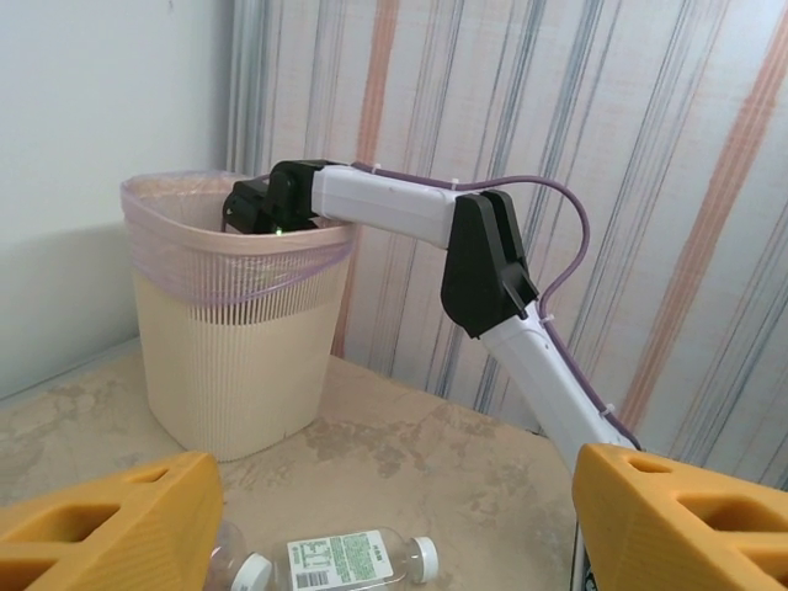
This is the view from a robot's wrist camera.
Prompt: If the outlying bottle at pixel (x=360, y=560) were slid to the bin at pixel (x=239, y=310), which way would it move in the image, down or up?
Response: up

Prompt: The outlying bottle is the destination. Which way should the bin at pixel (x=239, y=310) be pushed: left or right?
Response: right

